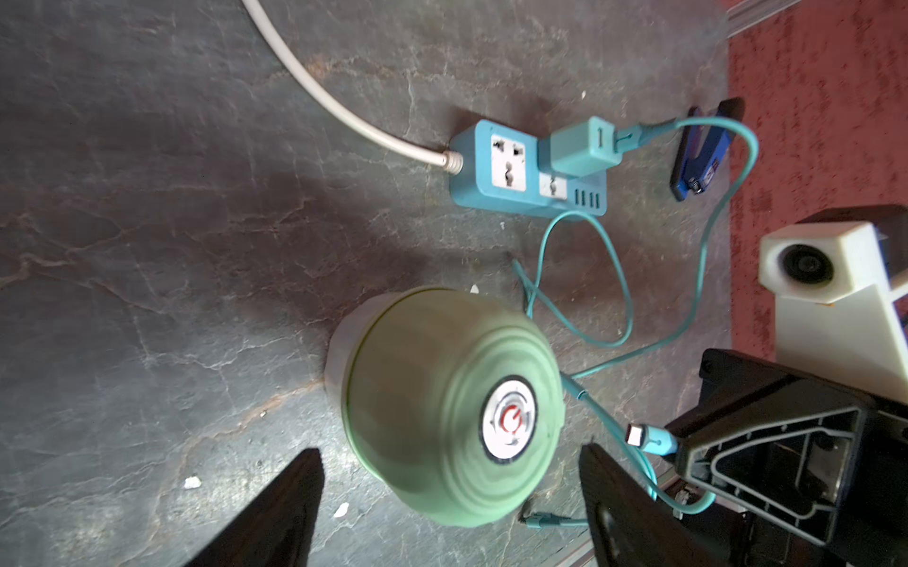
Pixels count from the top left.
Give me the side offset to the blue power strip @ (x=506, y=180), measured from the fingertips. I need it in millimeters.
40 mm right.
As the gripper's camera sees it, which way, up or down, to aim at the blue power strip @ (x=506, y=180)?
Up.
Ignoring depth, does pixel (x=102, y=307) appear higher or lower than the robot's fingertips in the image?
Higher.
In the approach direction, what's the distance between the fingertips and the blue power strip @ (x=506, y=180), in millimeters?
About 173 mm.
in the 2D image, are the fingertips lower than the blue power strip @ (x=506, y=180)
Yes.
